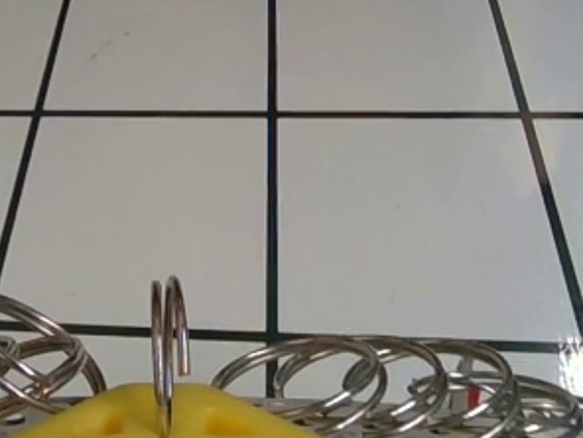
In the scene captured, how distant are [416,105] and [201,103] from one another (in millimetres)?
88

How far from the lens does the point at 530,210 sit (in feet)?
0.991

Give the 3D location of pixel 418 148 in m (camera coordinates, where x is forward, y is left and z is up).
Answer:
(0.317, -0.048, 0.028)

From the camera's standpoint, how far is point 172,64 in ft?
1.116

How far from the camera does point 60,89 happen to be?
12.93 inches

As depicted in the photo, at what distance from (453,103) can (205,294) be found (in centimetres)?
13.3

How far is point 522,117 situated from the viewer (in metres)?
0.328

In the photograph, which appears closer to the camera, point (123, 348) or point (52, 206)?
point (123, 348)

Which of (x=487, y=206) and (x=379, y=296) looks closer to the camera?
(x=379, y=296)

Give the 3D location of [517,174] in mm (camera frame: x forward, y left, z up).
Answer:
(311, -83, 17)

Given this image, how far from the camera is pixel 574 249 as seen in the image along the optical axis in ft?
0.960

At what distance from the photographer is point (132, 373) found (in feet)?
0.843

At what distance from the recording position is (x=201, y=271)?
0.920ft

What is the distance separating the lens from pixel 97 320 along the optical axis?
26.7 centimetres

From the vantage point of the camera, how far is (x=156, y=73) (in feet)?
1.102

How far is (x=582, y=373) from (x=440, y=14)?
171mm

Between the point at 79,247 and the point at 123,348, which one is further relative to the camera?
the point at 79,247

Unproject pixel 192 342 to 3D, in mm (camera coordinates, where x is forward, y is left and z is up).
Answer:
(265, 34, -41)

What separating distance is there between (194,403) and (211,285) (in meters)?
0.191

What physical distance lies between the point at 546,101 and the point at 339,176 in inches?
3.66
